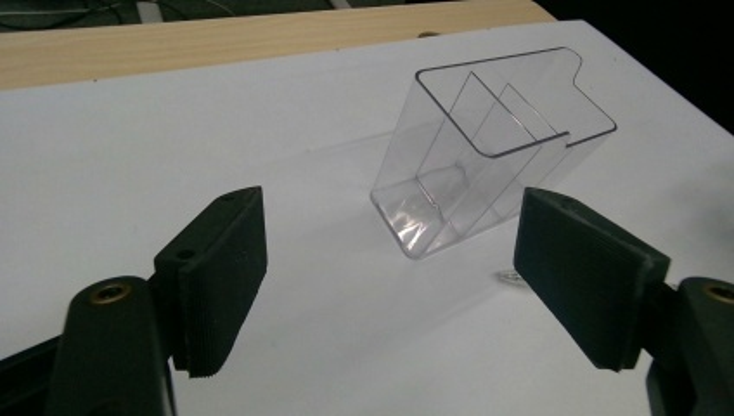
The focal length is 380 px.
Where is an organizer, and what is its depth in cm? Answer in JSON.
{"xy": [483, 163], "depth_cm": 16.9}
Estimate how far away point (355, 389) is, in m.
0.194
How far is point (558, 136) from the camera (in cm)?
18.3
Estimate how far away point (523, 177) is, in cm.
20.9
